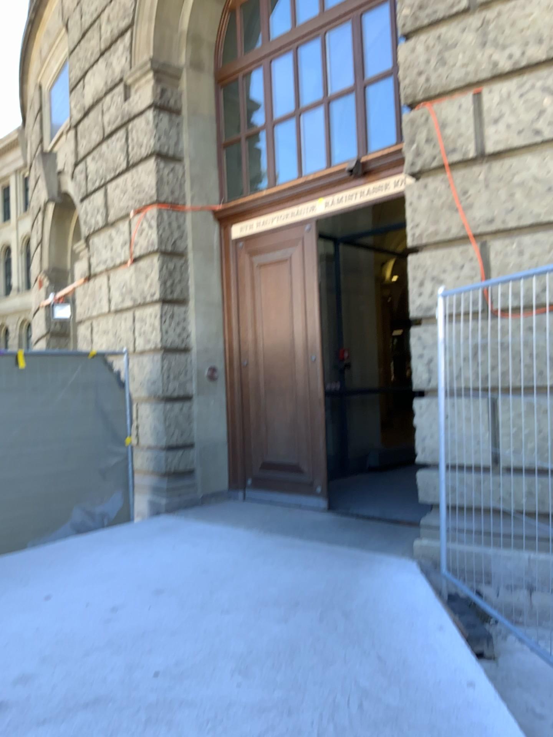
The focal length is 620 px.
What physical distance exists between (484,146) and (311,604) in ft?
10.1

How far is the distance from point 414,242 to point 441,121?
2.71 ft

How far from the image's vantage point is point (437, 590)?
3.94 m

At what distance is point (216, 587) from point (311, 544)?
1.03 meters

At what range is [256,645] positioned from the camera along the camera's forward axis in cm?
321

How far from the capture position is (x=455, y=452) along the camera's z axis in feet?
13.9

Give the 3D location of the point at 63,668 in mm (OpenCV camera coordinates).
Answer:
(-1056, 1487, 3062)

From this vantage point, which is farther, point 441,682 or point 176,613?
point 176,613

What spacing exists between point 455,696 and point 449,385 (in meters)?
1.92

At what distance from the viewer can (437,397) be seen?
4.03 metres

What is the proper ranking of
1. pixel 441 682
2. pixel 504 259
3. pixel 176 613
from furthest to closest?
pixel 504 259, pixel 176 613, pixel 441 682

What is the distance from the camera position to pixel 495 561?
3.90 m

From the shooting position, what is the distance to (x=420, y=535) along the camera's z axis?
176 inches

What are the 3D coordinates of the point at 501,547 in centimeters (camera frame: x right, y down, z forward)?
(141, 114, 391)

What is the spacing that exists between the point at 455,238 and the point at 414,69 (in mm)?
1250

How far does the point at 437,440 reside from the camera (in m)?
4.07

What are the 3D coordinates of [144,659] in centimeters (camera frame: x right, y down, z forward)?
(-67, 147, 311)

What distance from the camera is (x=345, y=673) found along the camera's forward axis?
2.87m

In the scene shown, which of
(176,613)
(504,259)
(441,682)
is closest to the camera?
(441,682)

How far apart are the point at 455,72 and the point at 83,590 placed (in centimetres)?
426

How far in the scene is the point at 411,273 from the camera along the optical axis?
438 cm
